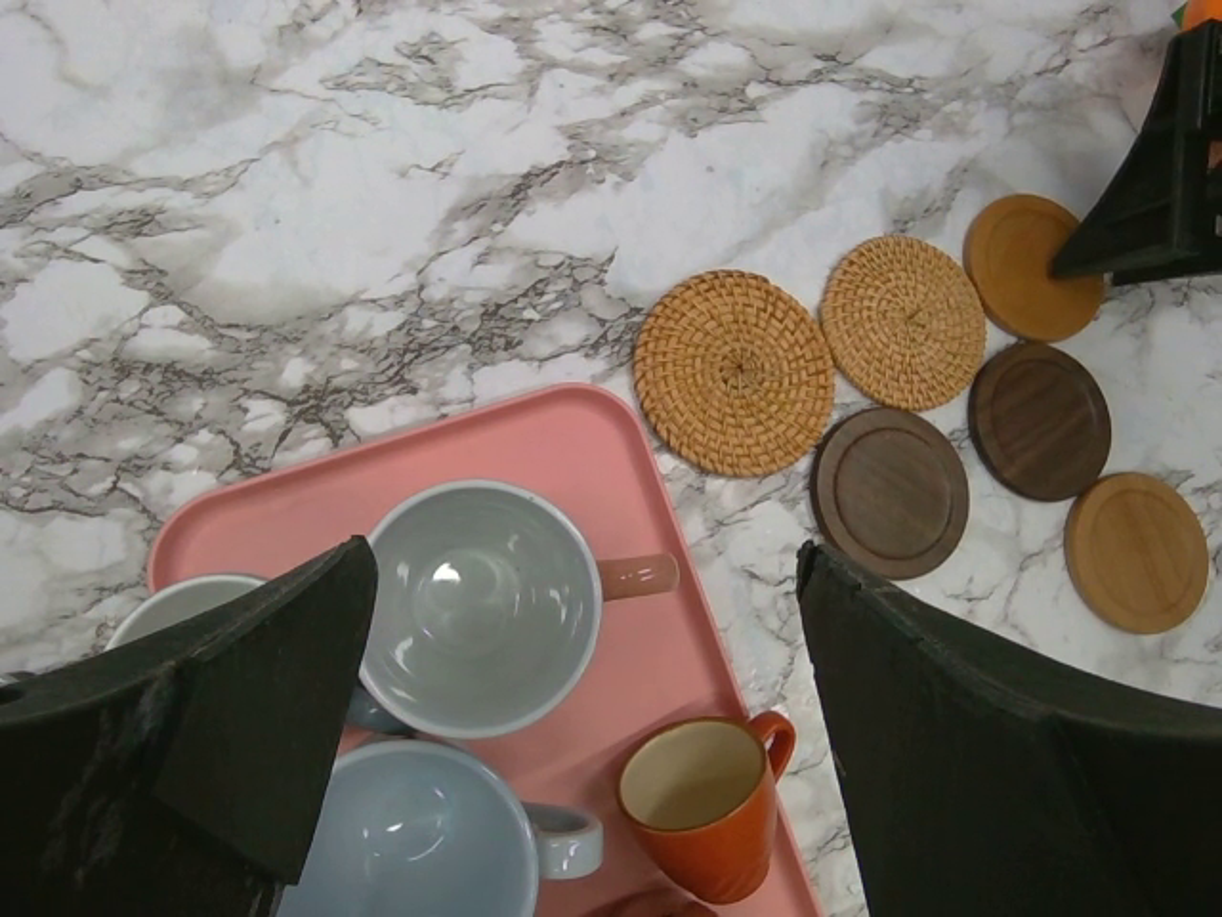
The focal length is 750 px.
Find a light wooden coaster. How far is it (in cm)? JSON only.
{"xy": [732, 362], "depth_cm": 38.0}
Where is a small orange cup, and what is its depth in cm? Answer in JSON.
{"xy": [697, 788], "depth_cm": 31.4}
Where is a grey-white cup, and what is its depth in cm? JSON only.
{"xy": [422, 831], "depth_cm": 27.7}
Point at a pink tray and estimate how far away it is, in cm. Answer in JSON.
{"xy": [569, 444], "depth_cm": 35.7}
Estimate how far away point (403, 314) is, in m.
0.35
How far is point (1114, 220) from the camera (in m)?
0.39
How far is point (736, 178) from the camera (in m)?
0.40
